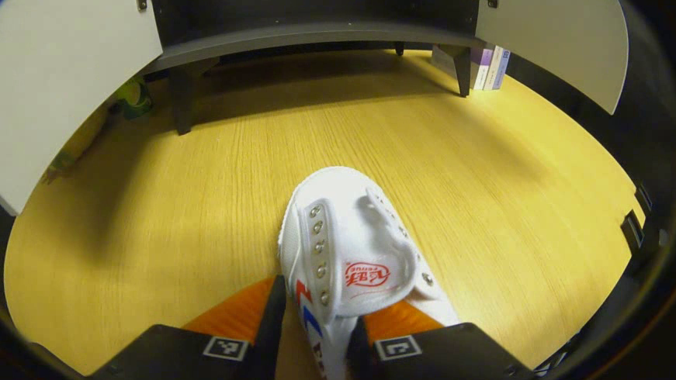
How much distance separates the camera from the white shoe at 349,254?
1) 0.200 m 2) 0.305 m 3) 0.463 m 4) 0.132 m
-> 4) 0.132 m
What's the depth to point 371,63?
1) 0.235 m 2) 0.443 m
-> 2) 0.443 m
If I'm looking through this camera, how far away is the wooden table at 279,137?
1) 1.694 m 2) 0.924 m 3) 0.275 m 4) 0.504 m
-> 3) 0.275 m
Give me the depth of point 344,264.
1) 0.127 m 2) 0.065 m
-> 1) 0.127 m
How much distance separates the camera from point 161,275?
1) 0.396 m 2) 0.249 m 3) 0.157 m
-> 3) 0.157 m
